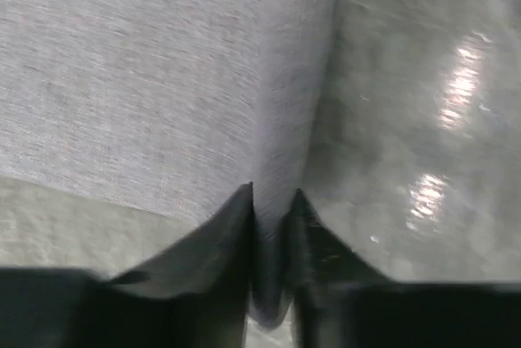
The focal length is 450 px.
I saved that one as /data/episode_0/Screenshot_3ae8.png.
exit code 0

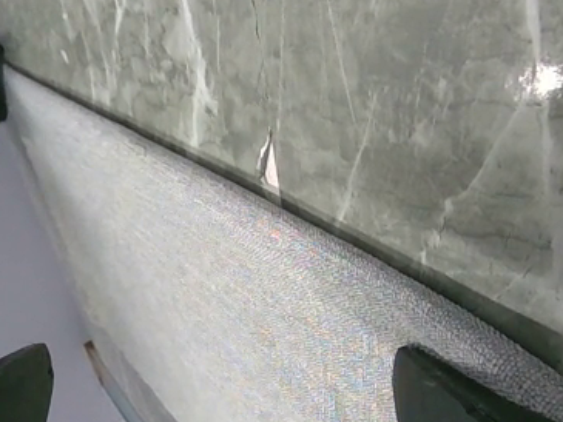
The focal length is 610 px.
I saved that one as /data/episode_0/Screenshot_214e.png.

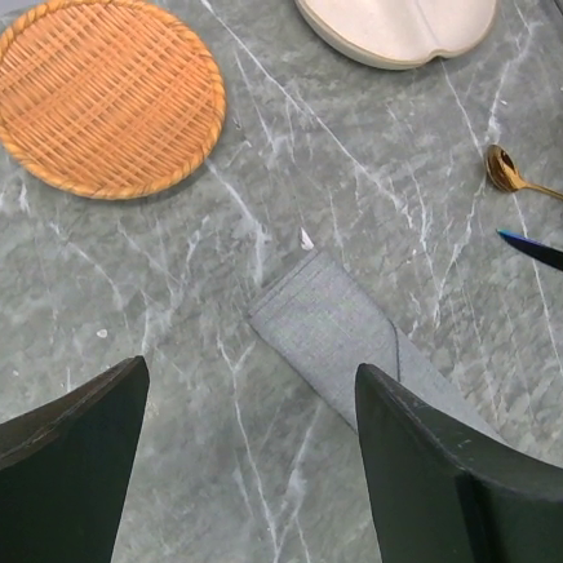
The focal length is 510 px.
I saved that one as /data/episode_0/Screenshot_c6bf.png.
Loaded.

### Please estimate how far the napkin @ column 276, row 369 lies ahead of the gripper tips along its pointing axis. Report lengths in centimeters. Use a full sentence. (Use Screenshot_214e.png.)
The axial distance from the jaws to the napkin @ column 276, row 369 is 4.4 cm.

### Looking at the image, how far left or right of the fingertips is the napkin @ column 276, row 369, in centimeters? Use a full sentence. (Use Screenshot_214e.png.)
Seen from the wrist camera, the napkin @ column 276, row 369 is offset from the fingertips by 1.9 cm right.

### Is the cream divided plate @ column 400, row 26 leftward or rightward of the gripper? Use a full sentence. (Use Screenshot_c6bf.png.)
To center on the cream divided plate @ column 400, row 26, the arm must translate right.

